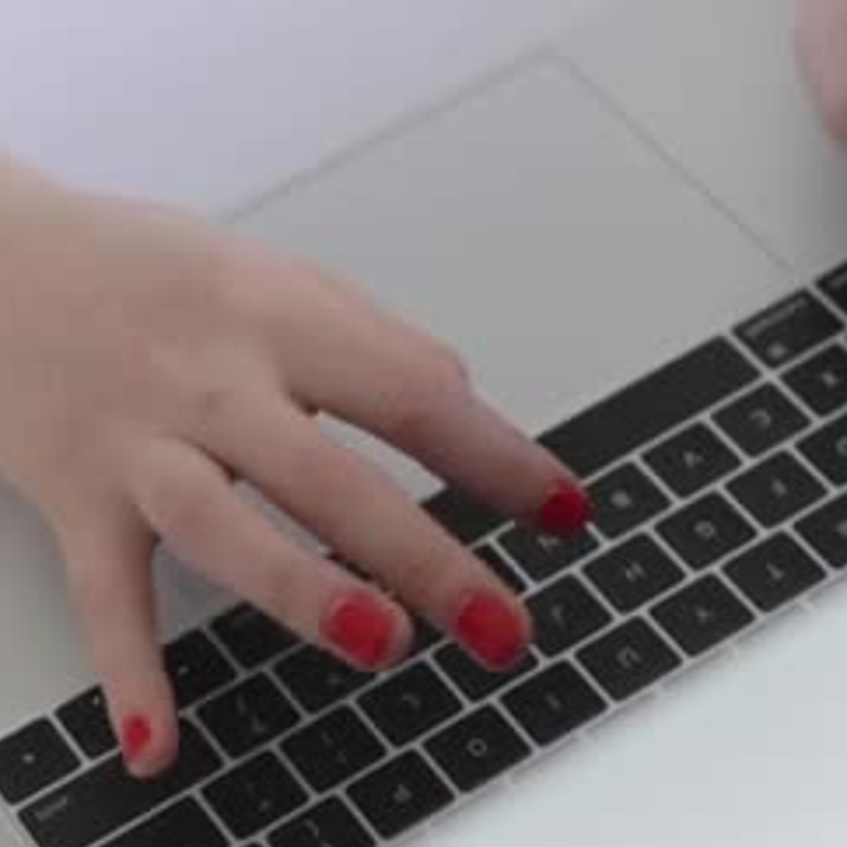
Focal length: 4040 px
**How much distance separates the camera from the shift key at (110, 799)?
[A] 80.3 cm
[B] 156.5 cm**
[A] 80.3 cm

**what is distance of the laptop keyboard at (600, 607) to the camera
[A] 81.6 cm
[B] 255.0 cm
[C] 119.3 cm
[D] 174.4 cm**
[A] 81.6 cm

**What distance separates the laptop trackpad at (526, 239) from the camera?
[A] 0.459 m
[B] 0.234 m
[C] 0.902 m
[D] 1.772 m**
[C] 0.902 m

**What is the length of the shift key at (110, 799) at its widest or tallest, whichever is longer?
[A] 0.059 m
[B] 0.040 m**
[B] 0.040 m

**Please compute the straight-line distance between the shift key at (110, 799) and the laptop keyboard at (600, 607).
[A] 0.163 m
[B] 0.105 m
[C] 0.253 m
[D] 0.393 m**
[B] 0.105 m

